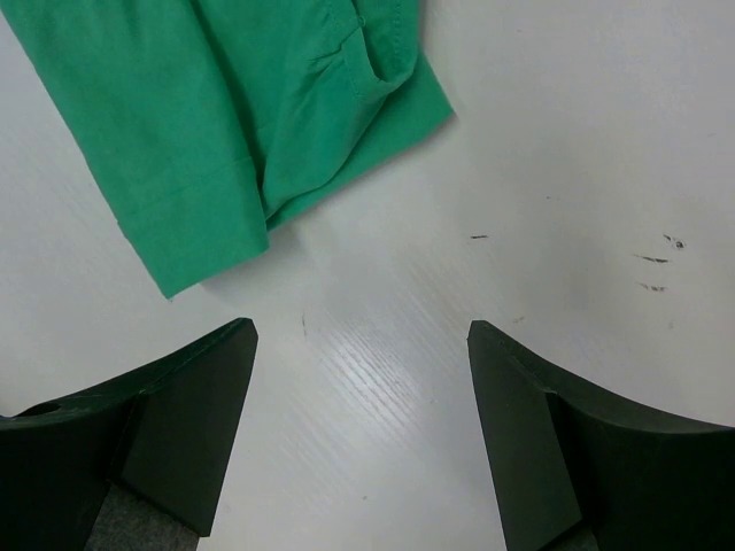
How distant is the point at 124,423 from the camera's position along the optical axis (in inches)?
2.94

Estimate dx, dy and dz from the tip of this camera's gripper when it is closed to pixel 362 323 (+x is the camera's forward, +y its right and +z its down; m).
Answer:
(0.081, -0.002, 0.007)

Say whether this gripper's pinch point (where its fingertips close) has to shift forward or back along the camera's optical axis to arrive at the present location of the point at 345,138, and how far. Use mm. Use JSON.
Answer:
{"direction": "forward", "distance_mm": 35}

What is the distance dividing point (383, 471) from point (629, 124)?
0.217 m

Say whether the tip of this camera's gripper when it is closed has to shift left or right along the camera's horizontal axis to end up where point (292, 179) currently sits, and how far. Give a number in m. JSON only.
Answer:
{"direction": "left", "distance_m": 0.031}

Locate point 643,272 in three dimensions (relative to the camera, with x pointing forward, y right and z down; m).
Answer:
(0.207, 0.123, 0.000)

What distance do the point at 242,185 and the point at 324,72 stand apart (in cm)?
5.7

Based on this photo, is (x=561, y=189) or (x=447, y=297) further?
(x=447, y=297)

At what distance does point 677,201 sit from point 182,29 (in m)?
0.220

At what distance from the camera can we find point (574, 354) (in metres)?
0.223

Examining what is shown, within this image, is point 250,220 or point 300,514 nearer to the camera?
point 250,220

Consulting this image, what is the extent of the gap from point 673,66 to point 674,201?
5.6 cm

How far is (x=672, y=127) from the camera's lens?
0.610ft

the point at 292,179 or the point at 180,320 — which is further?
the point at 180,320

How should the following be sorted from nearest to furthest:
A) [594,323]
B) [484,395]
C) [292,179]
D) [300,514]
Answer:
[484,395], [292,179], [594,323], [300,514]

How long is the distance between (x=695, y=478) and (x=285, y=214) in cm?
18.2

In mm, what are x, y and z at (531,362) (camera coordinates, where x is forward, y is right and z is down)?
(104, 35, 21)

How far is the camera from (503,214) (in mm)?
205

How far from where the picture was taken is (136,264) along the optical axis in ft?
0.763

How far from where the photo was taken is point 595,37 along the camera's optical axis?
17.8cm

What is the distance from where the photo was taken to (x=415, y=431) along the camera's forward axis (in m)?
0.248

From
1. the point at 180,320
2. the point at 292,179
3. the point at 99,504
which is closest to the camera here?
the point at 99,504

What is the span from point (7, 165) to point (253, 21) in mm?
148

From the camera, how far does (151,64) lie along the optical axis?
0.181 meters

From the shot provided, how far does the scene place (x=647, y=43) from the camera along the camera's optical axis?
0.580 feet

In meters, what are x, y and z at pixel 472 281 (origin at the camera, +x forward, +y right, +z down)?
(0.216, 0.045, 0.005)

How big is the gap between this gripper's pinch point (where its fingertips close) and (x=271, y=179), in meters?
0.083
